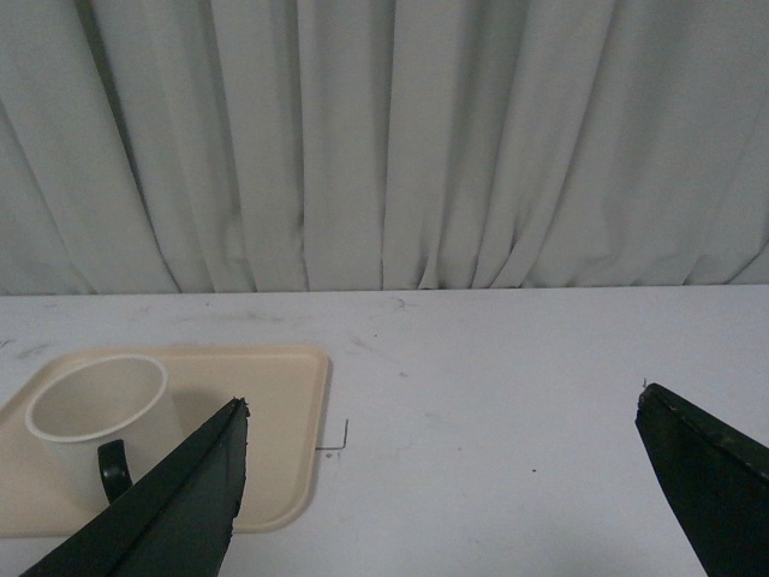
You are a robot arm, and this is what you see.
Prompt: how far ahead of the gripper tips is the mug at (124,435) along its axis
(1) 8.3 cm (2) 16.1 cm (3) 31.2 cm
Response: (2)

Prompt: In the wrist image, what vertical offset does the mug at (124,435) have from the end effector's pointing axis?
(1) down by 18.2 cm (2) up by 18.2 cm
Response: (1)

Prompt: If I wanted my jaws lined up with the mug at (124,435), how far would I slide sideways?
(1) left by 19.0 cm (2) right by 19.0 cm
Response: (1)

